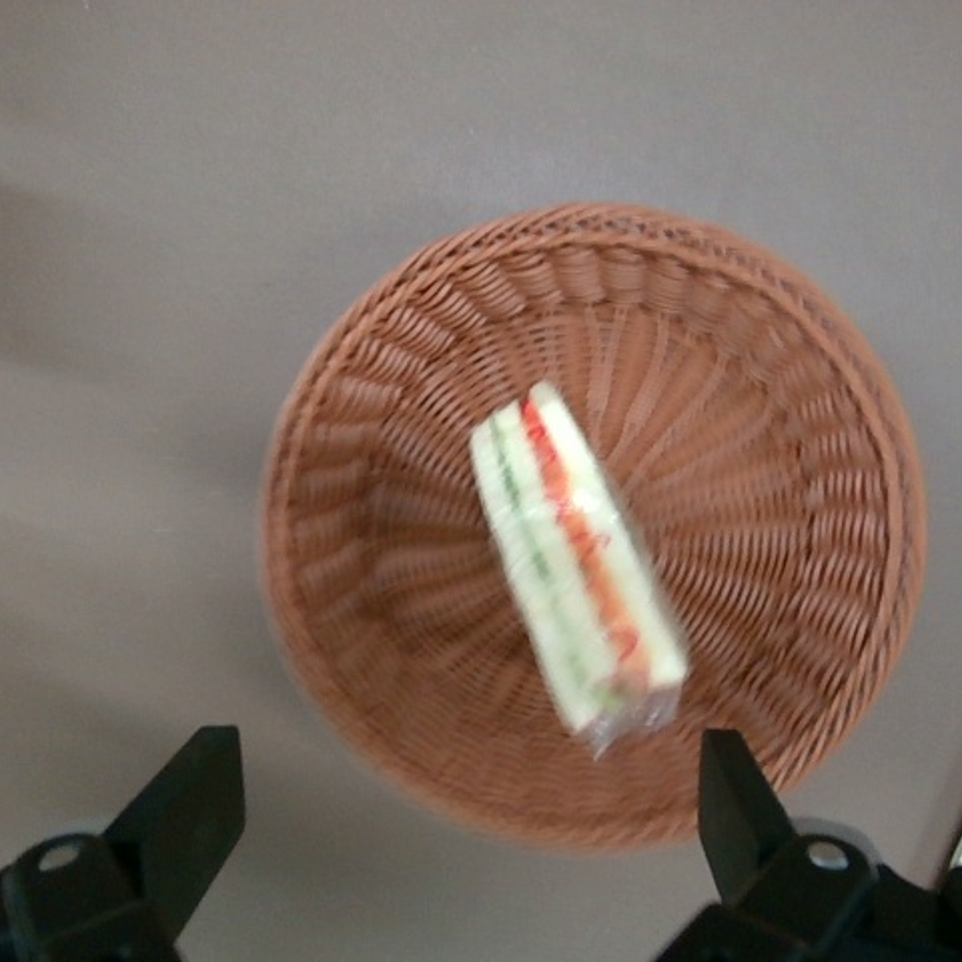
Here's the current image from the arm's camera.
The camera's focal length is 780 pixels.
The width of the basket near (770, 341) is 28.7 centimeters.
Measured from the camera, the basket near (770, 341) is 34.3 centimeters away.
A string stretched from the basket near (770, 341) to the sandwich near (580, 556) would measure 13.3 centimeters.
The longest measurement of the sandwich near (580, 556) is around 15.2 centimeters.
